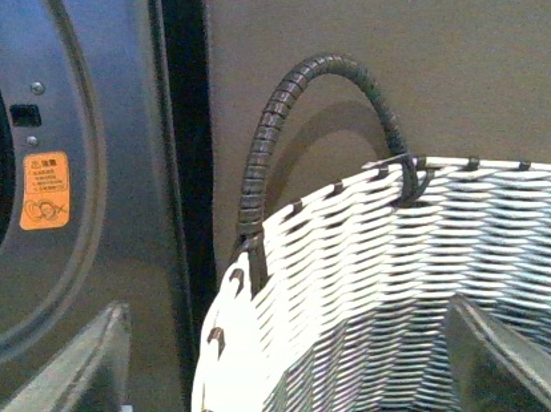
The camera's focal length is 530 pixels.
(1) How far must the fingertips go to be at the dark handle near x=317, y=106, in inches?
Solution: 10.4
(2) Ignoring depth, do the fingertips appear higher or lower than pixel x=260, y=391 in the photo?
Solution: higher
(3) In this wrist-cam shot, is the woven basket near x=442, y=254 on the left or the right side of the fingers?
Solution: right
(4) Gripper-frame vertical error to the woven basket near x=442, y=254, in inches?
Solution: 6.3 down
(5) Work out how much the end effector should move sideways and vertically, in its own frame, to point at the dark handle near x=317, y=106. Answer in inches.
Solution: 1.9 right / 2.2 down
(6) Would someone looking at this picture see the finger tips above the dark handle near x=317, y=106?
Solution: no
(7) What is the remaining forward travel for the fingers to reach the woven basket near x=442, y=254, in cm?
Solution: 23.1
